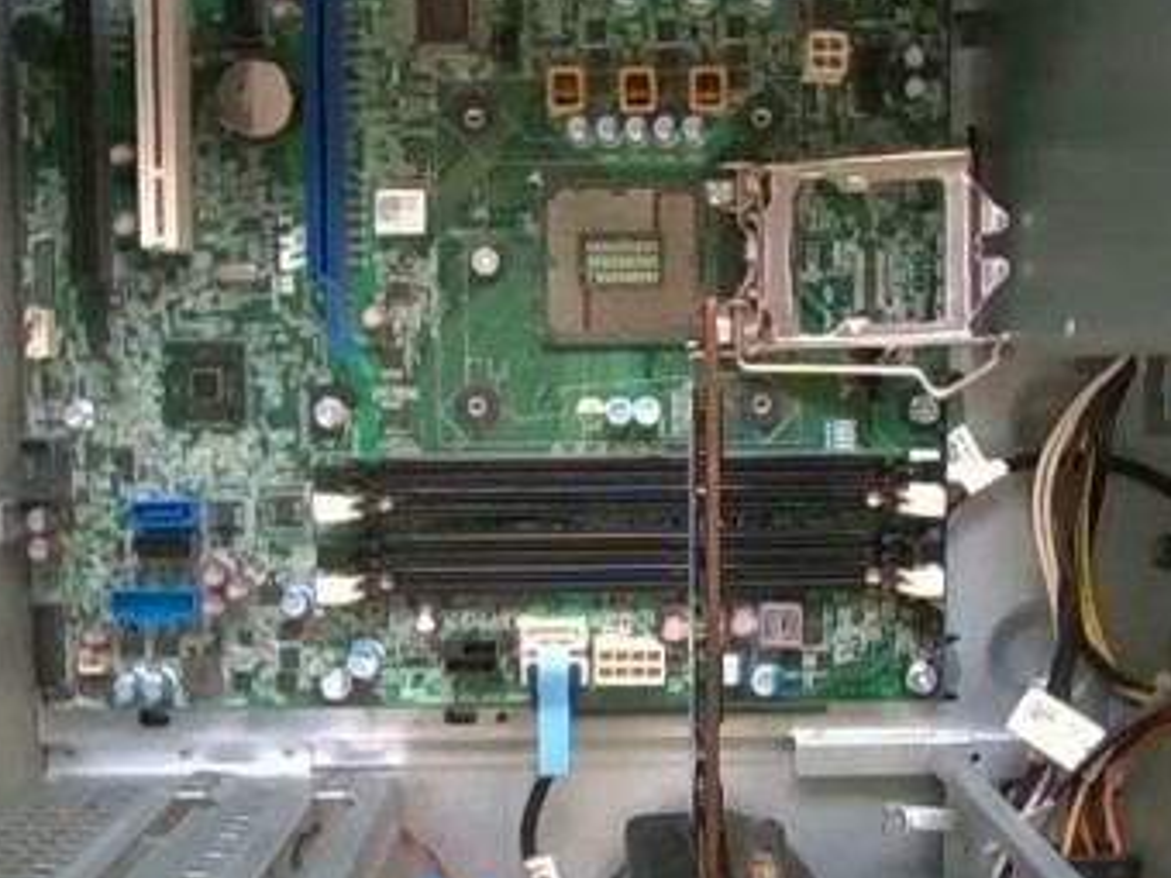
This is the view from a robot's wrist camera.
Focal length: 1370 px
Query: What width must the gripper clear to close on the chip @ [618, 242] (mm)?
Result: 39 millimeters.
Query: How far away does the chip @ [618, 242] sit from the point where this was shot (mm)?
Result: 356 millimeters.
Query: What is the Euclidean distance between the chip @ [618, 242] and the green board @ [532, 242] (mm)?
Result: 23 millimeters.
